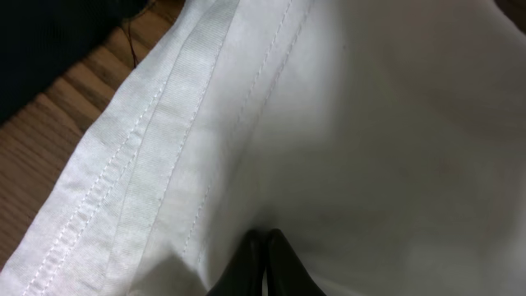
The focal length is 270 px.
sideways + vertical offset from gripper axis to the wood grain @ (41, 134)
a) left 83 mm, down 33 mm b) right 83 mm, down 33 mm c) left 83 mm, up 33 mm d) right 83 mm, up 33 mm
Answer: c
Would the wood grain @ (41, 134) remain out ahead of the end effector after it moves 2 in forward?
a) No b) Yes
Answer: a
